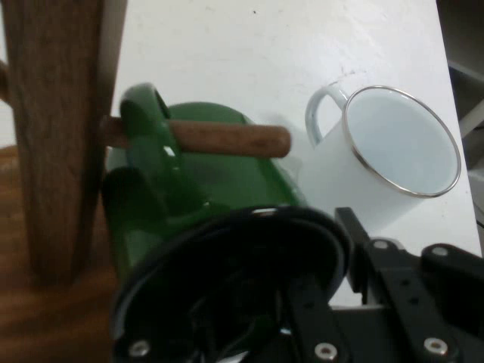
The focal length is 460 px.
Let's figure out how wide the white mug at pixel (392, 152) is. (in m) 0.093 m or so.
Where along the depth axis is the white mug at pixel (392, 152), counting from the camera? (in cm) 32.8 cm from the camera.
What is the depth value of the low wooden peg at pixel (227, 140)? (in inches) It's 4.9 in away.
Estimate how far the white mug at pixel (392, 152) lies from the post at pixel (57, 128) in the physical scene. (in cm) approx 25.8 cm
